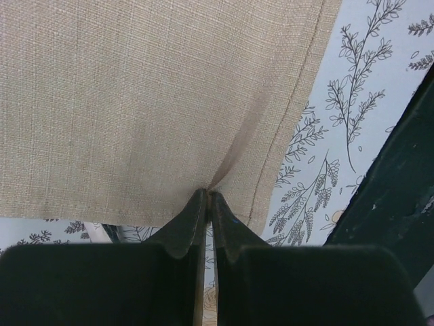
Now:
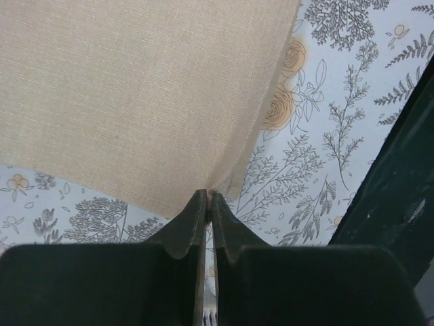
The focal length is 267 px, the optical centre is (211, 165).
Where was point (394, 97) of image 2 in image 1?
out of view
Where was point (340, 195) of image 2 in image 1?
[343, 181]
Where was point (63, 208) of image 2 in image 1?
out of view
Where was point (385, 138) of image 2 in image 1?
[414, 91]
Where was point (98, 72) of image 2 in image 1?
out of view
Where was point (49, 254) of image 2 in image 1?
on the gripper
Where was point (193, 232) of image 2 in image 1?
on the gripper
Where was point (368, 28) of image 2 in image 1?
out of view
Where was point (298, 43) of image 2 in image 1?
out of view
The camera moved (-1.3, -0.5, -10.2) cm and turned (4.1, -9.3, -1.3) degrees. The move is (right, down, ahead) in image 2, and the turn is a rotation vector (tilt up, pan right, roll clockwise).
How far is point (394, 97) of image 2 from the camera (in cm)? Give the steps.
In image 1: out of view, so can't triangulate
Estimated depth: about 22.7 cm
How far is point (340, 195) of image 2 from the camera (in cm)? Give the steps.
In image 1: (343, 181)
Lens distortion: small
Without the rotation = (343, 181) rotated by (-4.1, 9.3, 1.3) degrees = (403, 207)
Parallax in x = 403 - 340 = 63 px
Pixels from centre = 403 - 211 = 192 px
Depth = (focal length * move right - pixels from centre * move ahead) / parallax = (267 * (-1.3) - 192 * (-10.2)) / 63 = (-347.1 - (-1958.4)) / 63 = 1611.3 / 63 = 25.6 cm
